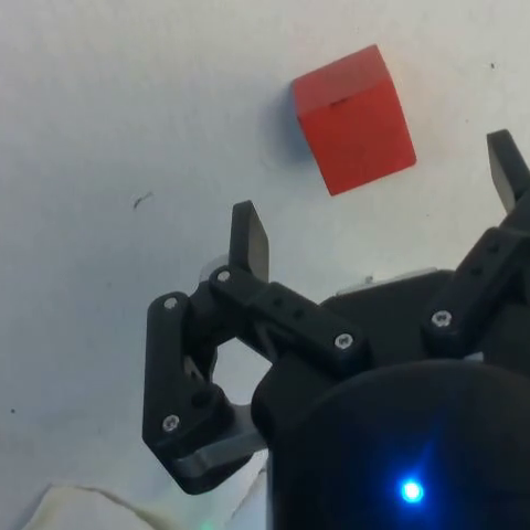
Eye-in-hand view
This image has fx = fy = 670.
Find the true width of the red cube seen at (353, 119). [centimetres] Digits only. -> 4.9
